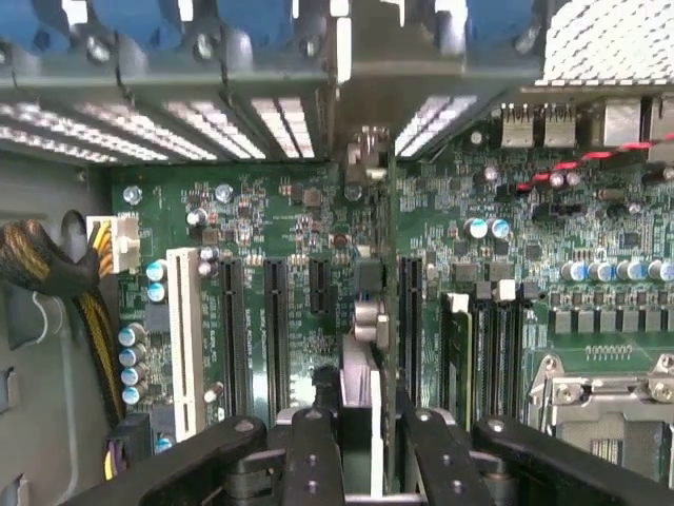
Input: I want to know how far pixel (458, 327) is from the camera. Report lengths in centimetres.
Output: It's 17 centimetres away.
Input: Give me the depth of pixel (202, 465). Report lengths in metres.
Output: Somewhere near 0.09 metres.
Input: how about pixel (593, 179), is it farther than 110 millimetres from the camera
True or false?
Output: true
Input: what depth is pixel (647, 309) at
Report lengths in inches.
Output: Depth: 7 inches.
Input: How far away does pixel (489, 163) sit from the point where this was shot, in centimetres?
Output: It's about 19 centimetres away.
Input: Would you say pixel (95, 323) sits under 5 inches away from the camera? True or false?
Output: false
